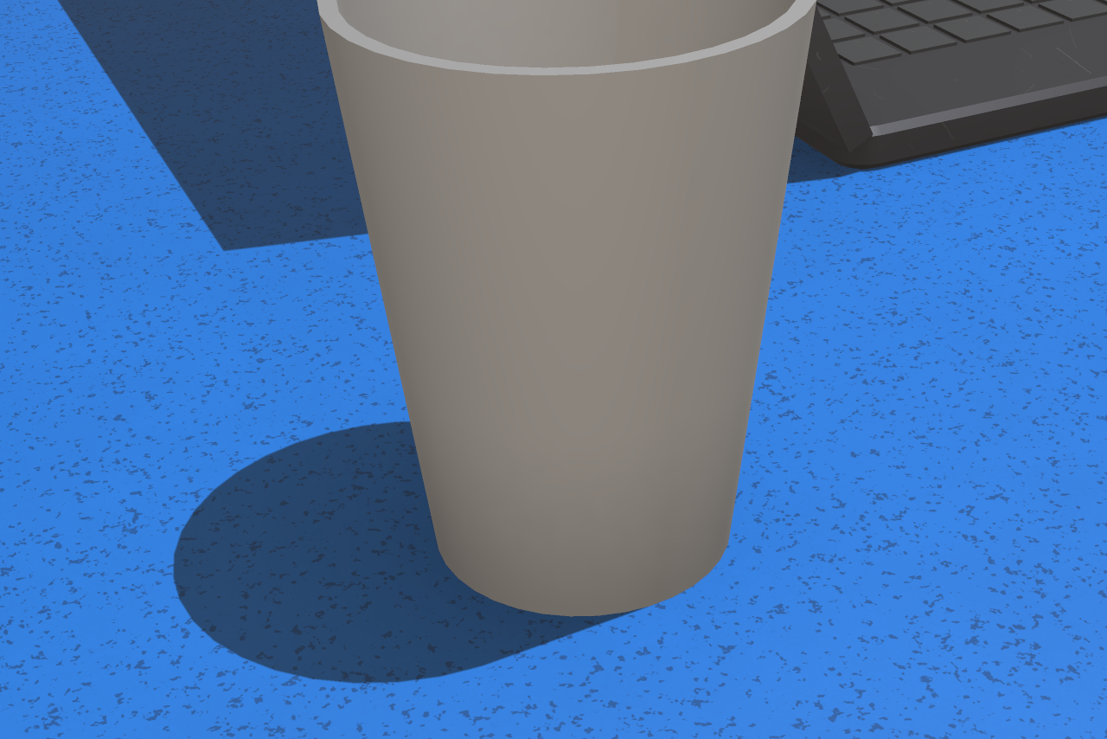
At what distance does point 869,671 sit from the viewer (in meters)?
0.29

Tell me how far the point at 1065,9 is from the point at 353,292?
250 mm

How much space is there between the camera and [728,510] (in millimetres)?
310

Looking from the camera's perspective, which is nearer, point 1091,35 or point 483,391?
point 483,391

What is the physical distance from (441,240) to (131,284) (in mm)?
176

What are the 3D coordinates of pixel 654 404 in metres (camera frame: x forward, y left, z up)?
(0.278, -0.016, -0.006)

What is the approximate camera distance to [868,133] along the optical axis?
45.5cm

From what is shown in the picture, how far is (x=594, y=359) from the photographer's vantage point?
270 mm

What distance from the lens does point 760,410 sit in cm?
36.0

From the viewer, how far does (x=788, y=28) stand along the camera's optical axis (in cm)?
25.5

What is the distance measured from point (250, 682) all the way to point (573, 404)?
0.07 meters

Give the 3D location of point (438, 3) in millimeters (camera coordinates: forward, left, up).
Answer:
(304, 20, 64)

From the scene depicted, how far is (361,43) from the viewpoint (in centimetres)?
25.5

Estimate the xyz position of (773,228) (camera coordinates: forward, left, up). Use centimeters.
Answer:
(28.0, -3.5, 2.3)

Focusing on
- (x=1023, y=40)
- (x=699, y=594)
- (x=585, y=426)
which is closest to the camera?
(x=585, y=426)

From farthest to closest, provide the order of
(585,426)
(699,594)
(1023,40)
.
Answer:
(1023,40) > (699,594) > (585,426)

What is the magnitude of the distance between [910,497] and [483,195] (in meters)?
0.12

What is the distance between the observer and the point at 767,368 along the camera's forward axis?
14.75 inches

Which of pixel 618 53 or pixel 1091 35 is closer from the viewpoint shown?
pixel 618 53

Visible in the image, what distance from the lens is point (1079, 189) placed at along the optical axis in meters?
0.45

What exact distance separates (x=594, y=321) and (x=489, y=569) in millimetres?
59

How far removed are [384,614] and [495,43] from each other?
103 mm
